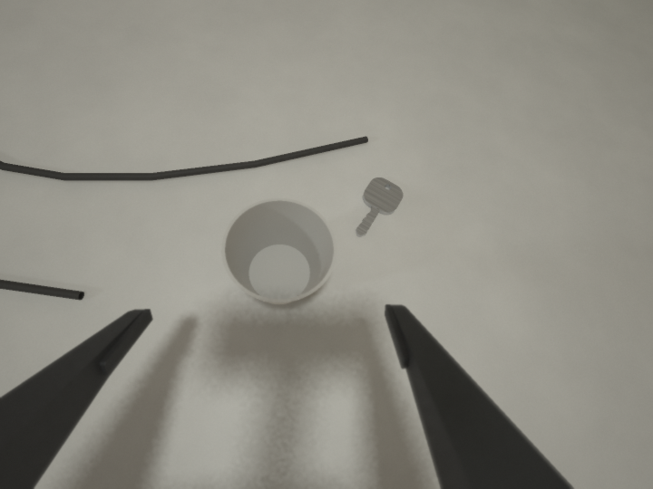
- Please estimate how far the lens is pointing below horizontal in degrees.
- 64 degrees.
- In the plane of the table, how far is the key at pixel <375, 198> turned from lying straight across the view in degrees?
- 60 degrees.
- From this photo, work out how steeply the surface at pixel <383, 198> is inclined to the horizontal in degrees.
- 0 degrees.
